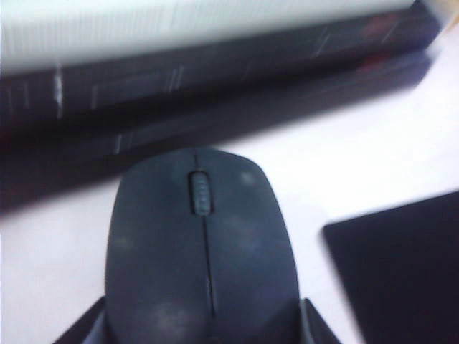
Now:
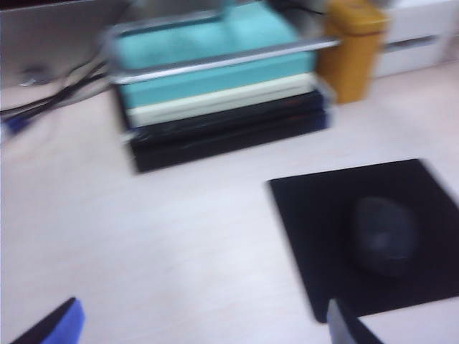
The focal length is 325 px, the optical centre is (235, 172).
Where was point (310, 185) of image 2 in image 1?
[418, 234]
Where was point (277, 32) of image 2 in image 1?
out of view
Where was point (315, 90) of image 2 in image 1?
[418, 3]
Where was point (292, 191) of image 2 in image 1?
[386, 255]
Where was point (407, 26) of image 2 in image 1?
out of view
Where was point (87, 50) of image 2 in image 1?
out of view
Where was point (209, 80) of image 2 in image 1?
out of view
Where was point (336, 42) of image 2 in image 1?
out of view
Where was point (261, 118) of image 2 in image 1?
[314, 64]
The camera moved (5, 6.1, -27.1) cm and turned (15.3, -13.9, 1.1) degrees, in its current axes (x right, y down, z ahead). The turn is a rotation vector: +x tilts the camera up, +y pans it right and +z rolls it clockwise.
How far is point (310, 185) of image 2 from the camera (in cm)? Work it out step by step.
Same point in image 1: (418, 234)
Lens distortion: small
Corrected for the turn = (418, 234) rotated by (-15.3, 13.9, -1.1) degrees = (573, 351)
Shift in x = 573 - 310 = 263 px
Pixels from centre = 573 - 235 = 338 px
Depth = (focal length * move right - pixels from centre * move ahead) / shift = (325 * 5 - 338 * (-27.1)) / 263 = (1625 - (-9159.8)) / 263 = 10784.8 / 263 = 41.0 cm
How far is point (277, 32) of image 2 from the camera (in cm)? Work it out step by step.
Same point in image 1: out of view, so can't triangulate
Depth by eye ~ 47.6 cm
